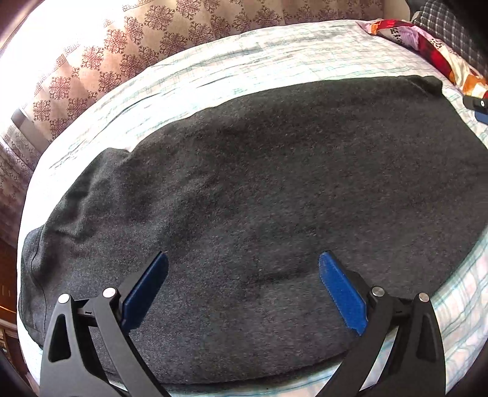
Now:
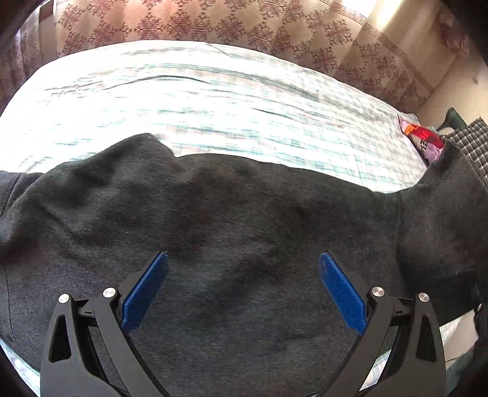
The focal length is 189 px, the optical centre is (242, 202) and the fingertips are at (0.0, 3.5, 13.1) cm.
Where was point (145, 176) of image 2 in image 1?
[105, 173]
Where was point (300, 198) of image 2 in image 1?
[224, 123]
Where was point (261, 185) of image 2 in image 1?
[184, 130]
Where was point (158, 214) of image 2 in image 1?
[116, 193]
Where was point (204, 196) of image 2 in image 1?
[142, 164]
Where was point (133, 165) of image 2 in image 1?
[99, 171]
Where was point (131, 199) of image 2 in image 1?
[100, 193]
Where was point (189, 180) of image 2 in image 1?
[129, 157]
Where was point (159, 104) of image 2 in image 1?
[125, 129]
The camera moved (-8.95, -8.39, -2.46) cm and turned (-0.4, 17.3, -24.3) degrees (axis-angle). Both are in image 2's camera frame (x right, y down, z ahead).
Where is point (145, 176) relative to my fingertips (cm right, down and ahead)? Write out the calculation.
Match in image 1: (105, 173)
Lens distortion: too large to triangulate
Depth by eye ≈ 15.2 cm
Right of the camera ≈ -8.6 cm
Down from the camera ≈ -2.3 cm
Offset = (right, down, depth) − fingertips = (-8.6, -2.3, 15.2) − (0.0, 3.5, 13.1) = (-8.6, -5.8, 2.1) cm
Would the fingertips close on that exact spot? no
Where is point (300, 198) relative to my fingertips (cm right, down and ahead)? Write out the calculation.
Match in image 1: (224, 123)
Lens distortion: small
Without the rotation = (224, 123) rotated by (0.4, -17.3, 24.3) degrees = (202, 105)
Parallax in x = 202 − 300 = -98 px
Pixels from centre = 202 − 242 = -40 px
Depth = (focal length × move right − pixels from centre × move ahead) ÷ parallax = (189 × (-8.95) − (-40) × (-2.46)) ÷ (-98) = (-1691.55 − 98.4) ÷ (-98) = -1789.95 ÷ (-98) = 18.3 cm
Right of the camera ≈ 5.8 cm
Down from the camera ≈ -0.4 cm
Offset = (right, down, depth) − fingertips = (5.8, -0.4, 18.3) − (0.0, 3.5, 13.1) = (5.8, -3.9, 5.2) cm
Would the fingertips close on that exact spot? no
